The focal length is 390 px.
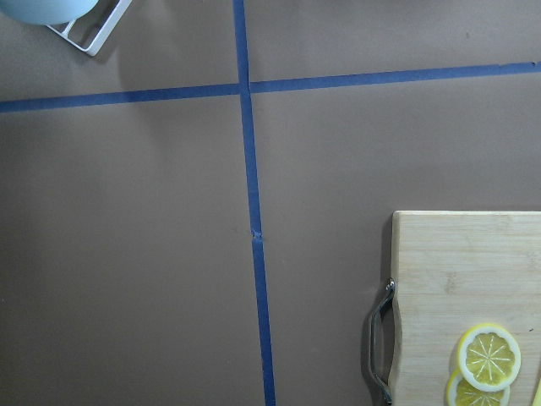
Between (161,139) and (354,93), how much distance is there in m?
0.184

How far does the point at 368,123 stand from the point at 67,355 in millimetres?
358

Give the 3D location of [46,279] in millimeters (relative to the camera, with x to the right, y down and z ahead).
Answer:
(-211, 70, 368)

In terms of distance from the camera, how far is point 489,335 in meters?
0.357

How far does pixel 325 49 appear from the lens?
36.1 cm

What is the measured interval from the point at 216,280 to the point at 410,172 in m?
0.207

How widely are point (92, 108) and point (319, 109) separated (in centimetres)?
20.8

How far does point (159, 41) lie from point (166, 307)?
9.70 inches

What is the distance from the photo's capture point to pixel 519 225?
35.5 cm

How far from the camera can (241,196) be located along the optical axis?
36.6cm

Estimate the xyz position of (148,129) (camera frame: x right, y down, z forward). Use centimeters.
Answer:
(-11.3, -7.0, 36.2)

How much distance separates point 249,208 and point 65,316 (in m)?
0.201

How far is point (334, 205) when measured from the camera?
0.368m

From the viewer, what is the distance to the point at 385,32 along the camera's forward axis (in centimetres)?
36.0

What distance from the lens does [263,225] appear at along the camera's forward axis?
1.207 ft

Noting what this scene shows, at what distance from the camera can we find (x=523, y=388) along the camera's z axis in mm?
364

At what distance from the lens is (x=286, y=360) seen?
1.227ft

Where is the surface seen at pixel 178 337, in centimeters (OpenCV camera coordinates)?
(-8.7, 12.5, 37.2)
